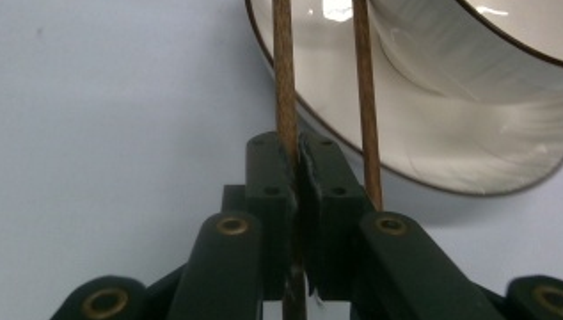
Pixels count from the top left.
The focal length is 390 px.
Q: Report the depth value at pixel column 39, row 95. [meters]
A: 0.146 m
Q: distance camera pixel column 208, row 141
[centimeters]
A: 16.4 cm
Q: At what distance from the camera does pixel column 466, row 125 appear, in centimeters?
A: 20.5 cm
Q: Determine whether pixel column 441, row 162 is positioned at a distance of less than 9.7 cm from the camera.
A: No
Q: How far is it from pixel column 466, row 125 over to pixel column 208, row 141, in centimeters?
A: 13.3 cm
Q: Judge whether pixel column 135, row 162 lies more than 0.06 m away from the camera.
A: Yes
